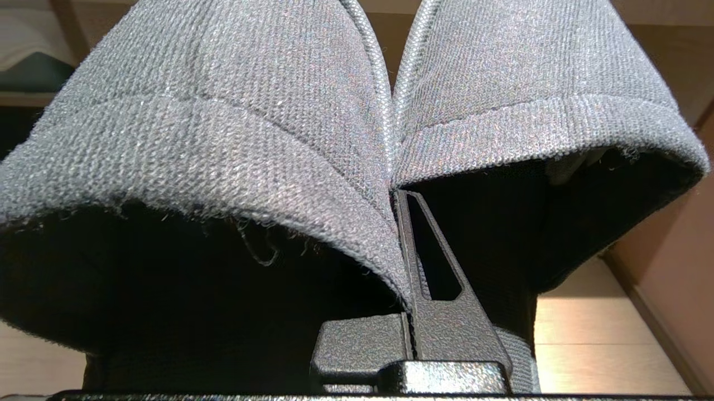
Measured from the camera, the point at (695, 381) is 710 mm away.
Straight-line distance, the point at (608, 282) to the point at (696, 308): 168 mm.
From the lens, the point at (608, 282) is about 890 mm away.
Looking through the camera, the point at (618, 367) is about 732 mm away.
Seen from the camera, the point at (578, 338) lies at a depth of 778 mm.
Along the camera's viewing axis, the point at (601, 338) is 779 mm out.
